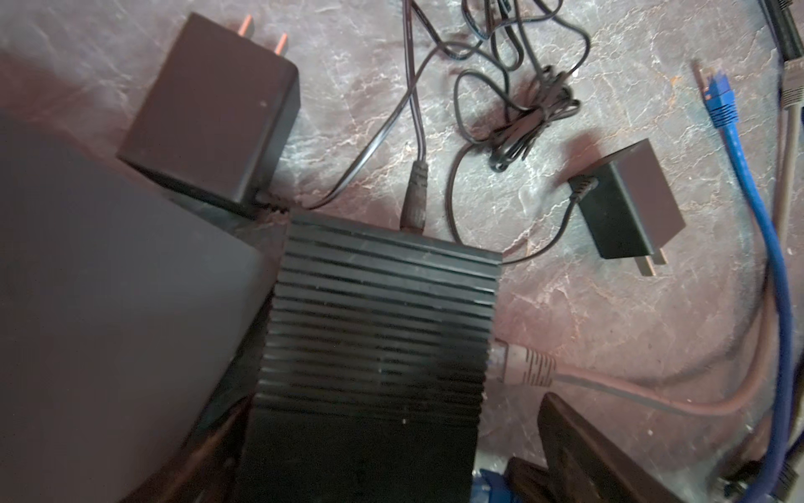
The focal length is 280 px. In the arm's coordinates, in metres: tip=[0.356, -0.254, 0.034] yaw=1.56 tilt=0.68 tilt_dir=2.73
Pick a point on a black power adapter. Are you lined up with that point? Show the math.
Black power adapter: at (629, 210)
Spot straight below the gripper: (396, 413)
Offset right in the image: about 0.120 m
Offset up in the image: about 0.074 m
Image right, in the arm's axes = (cos(yaw), sin(yaw)) = (cos(1.56), sin(1.56)) = (0.011, 1.000)
Image up, in the arm's axes = (-sin(yaw), cos(yaw)) = (-1.000, 0.011)
Move = offset right * image right + offset up * image up = 0.120 * (0.011, 1.000) + 0.074 * (-1.000, 0.011) = (-0.073, 0.121) m
New position = tip + move = (0.356, -0.254) + (-0.073, 0.121) = (0.283, -0.133) m
Distance to move = sqrt((-0.073)^2 + 0.121^2) = 0.141 m
Lined up (within 0.02 m)? 0.141 >= 0.02, so no
